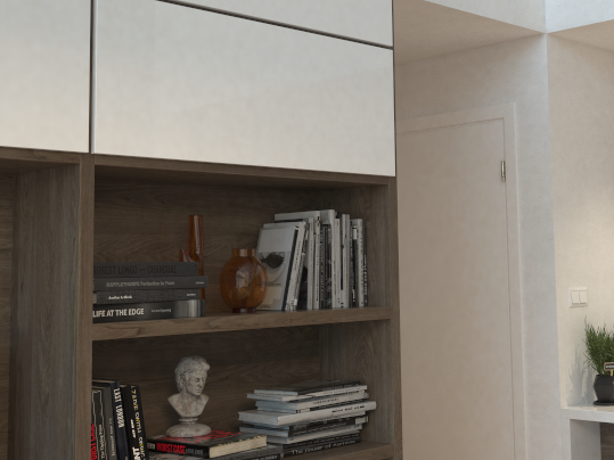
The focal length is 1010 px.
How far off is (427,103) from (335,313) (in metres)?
2.05

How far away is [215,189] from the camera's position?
9.70ft

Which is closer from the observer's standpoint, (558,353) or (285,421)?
(285,421)

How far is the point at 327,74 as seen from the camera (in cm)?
281

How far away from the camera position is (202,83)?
252cm

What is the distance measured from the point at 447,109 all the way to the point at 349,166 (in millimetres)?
1806

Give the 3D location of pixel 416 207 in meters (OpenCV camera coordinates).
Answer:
(0.51, -0.10, 4.67)

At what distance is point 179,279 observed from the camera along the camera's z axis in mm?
2546

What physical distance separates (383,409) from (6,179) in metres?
1.23

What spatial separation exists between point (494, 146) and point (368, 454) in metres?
1.87

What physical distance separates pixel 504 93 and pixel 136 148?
91.1 inches

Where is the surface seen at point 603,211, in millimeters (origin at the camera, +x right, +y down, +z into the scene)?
(1306, -79, 4367)

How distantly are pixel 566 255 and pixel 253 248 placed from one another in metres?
1.86

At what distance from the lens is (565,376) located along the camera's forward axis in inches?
162

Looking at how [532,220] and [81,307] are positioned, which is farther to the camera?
[532,220]

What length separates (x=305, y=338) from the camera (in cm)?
316

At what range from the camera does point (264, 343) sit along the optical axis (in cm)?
306

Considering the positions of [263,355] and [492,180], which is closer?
[263,355]

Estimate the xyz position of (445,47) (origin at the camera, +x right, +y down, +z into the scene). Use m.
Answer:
(0.61, -0.81, 4.40)

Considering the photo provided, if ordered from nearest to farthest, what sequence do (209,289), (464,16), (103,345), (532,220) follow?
1. (103,345)
2. (209,289)
3. (464,16)
4. (532,220)

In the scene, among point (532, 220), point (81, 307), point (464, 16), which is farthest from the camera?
point (532, 220)

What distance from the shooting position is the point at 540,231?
13.6 feet

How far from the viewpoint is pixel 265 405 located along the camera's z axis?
288cm
